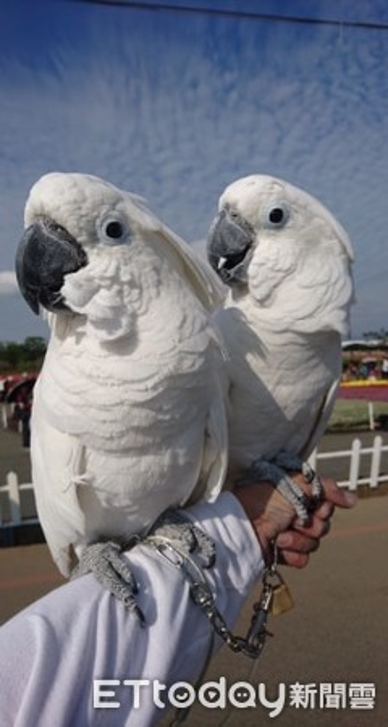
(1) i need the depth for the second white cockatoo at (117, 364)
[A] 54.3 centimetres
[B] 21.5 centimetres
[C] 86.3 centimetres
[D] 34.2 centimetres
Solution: [C]
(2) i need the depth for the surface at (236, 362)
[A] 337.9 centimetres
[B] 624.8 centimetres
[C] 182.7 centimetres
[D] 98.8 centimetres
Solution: [D]
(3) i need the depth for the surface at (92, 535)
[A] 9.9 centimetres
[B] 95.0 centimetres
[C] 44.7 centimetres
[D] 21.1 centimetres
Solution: [B]
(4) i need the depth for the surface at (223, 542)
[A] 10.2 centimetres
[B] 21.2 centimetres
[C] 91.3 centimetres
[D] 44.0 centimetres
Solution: [C]
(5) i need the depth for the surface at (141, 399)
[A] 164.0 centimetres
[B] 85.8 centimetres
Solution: [B]
